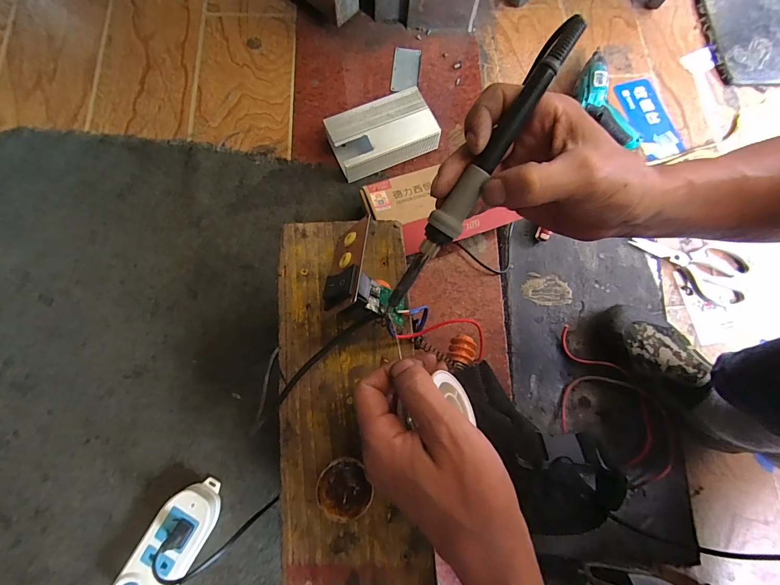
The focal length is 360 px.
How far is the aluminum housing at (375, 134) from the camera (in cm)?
53.0
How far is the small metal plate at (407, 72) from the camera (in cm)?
57.6
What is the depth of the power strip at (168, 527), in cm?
40.2
